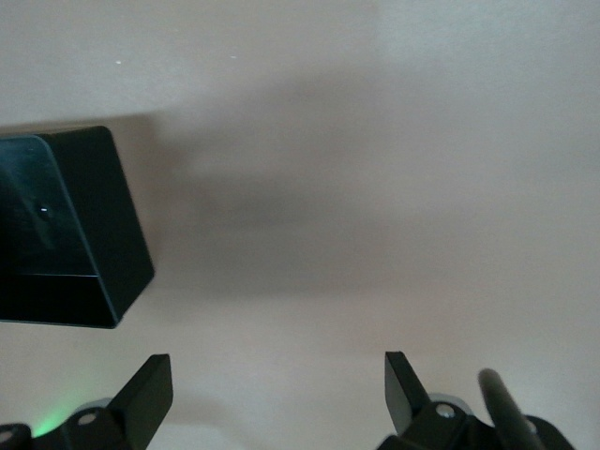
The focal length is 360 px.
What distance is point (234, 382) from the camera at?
60.3 cm

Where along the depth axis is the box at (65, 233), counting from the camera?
49.3 cm

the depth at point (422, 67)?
34.6 cm

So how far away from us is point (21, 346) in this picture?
68.2 cm

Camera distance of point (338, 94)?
37.3 cm

